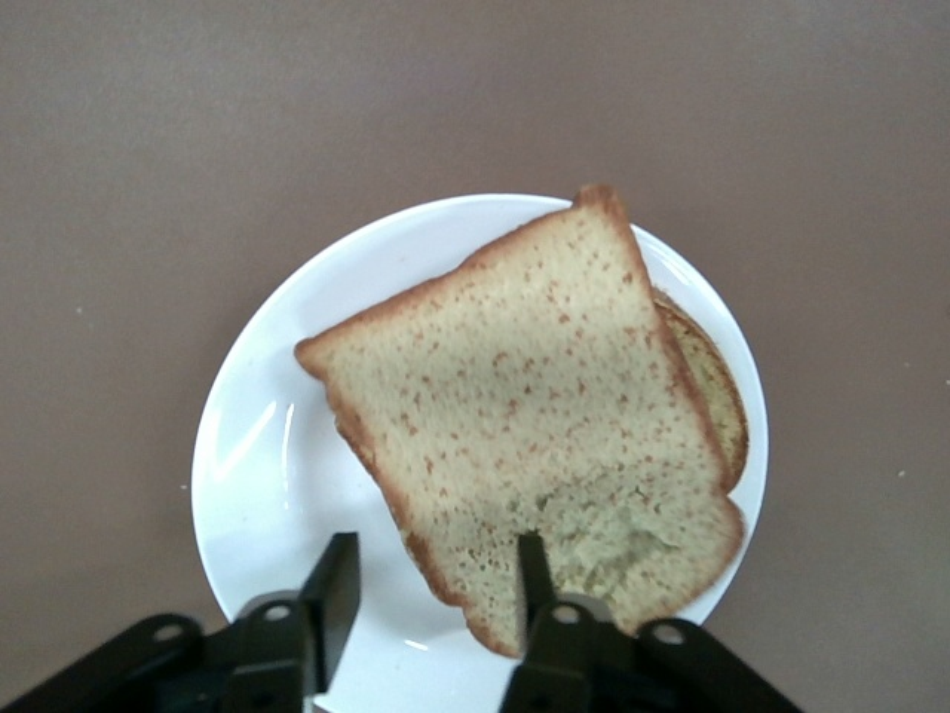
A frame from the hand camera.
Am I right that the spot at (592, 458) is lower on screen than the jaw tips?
No.
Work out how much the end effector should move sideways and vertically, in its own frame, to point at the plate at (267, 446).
Left: 6.5 cm / up: 2.3 cm.
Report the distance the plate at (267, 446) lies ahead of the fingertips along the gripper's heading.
4.7 cm.
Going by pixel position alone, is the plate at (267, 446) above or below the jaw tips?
Above.
